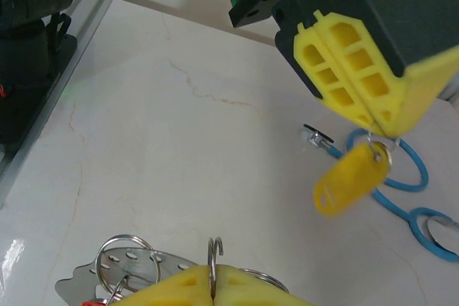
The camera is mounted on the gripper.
lateral delta fingertips to the yellow key tag seen at (348, 183)
(in m) Format: JSON Use signs: + is right.
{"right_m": 0.065}
What vertical jog, in the gripper's own frame, puts the fingertips in line with the yellow key tag seen at (348, 183), in m? Format: JSON Use signs: + is down.
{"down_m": -0.002}
Estimate the left/right move needed to align the gripper with the blue stethoscope seen at (409, 188). (in m) Format: JSON Positive means right.
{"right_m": 0.268}
Going 0.03 m along the direction the fingers point: short of the yellow key tag seen at (348, 183) still? Format: JSON
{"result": true}
How much farther forward along the approach axis is the blue stethoscope seen at (409, 188) than the fingertips, in m? Format: JSON
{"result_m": 0.291}
